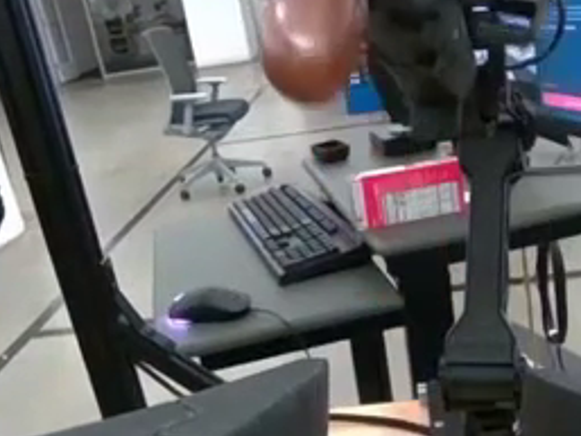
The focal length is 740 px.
Please tell me the depth of the spot at pixel (213, 278) as seen from the camera. [m] Reply in plain English.
Depth: 1.23m.
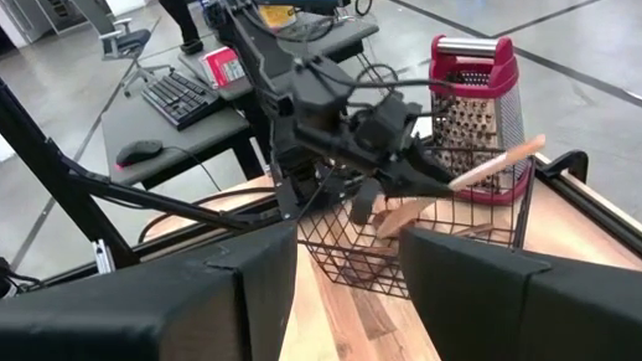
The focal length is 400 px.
Please tell me the depth of the spot at pixel (246, 215) as seen from the camera. [m] Reply in plain English.
Depth: 0.77m.
